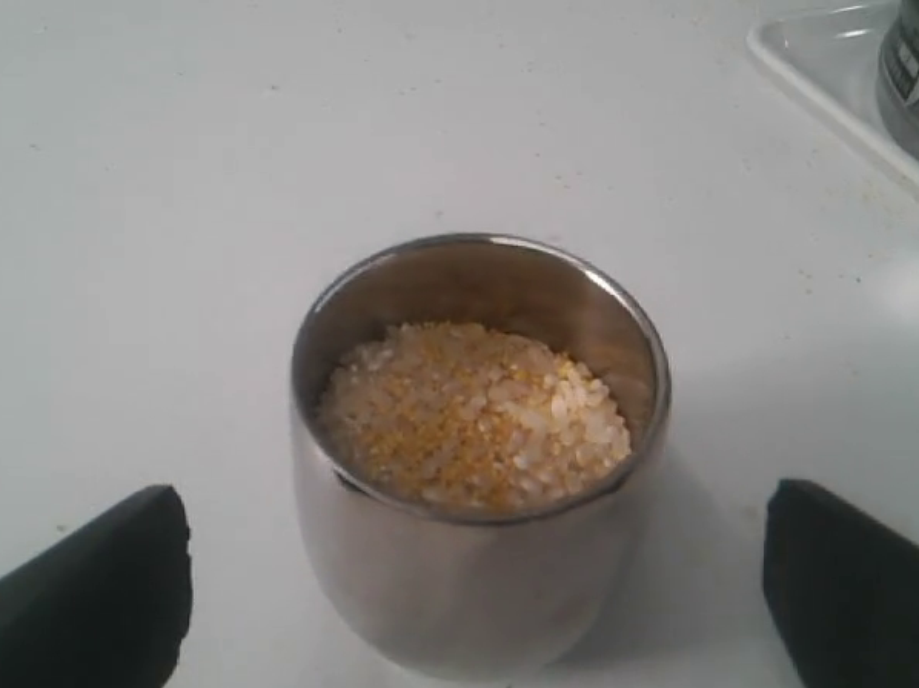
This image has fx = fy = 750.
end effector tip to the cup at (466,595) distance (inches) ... 0.4
